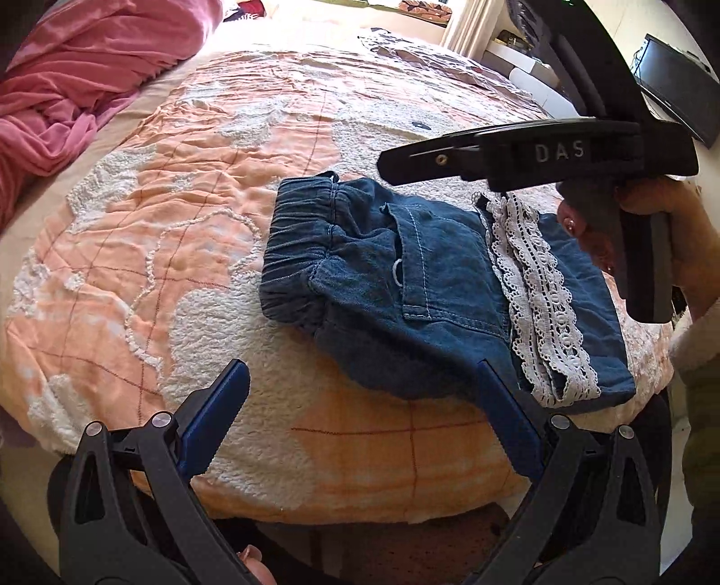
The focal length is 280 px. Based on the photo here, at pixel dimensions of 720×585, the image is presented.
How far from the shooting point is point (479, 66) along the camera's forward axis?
3.407ft

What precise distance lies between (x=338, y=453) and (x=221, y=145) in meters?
0.306

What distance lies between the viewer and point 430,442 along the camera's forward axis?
0.463 ft

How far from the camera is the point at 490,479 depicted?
0.142 meters

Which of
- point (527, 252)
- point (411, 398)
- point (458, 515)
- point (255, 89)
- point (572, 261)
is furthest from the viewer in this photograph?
point (255, 89)

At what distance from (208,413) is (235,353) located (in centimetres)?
7.0

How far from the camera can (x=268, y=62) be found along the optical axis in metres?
0.453

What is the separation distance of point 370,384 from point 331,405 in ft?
0.110

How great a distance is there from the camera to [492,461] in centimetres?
14.3

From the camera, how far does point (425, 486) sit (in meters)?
0.131

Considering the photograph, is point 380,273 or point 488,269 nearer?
point 380,273

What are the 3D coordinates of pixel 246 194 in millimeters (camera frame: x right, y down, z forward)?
(-97, -81, 216)

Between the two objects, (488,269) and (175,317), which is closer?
(175,317)

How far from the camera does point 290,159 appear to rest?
0.254 meters

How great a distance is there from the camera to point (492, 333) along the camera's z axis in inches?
5.86

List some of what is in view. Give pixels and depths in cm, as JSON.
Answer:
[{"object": "bed", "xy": [180, 225], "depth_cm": 18.1}, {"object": "pants", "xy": [405, 279], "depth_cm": 13.5}]

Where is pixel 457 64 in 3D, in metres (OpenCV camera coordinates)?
(0.406, -0.928, 0.819)

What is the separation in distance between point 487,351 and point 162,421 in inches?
5.83
